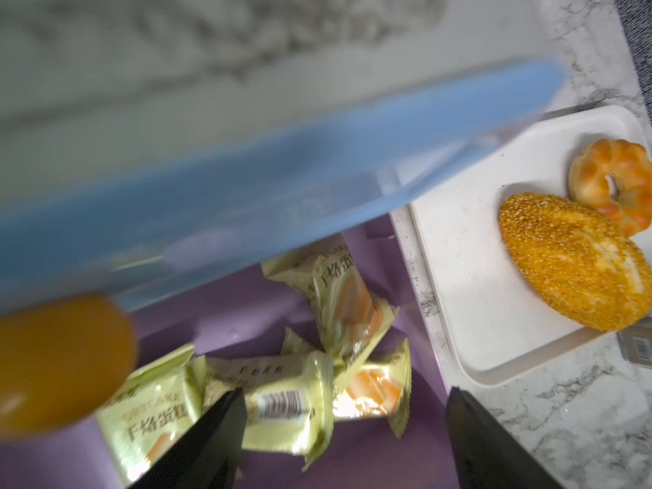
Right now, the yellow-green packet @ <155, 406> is 99 millimeters from the gripper tips.
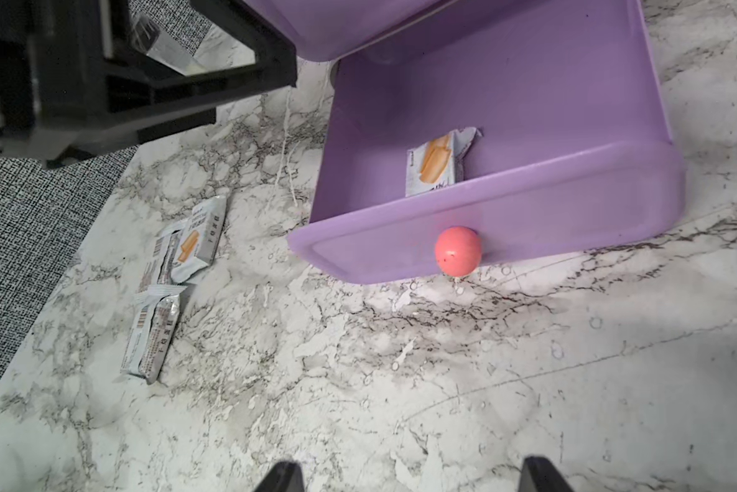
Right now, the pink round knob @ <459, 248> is 122 millimeters from the gripper tips.
